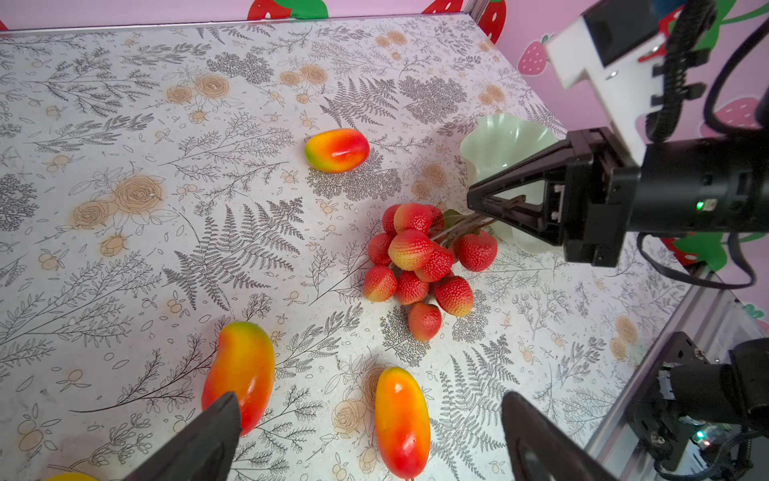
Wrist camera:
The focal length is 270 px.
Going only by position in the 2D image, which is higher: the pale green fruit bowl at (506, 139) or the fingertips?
the pale green fruit bowl at (506, 139)

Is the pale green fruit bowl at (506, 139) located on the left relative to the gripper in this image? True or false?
false

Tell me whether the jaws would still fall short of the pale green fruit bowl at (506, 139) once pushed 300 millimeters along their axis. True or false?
true

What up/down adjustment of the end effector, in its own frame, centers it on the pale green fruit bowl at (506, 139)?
up by 46 millimeters

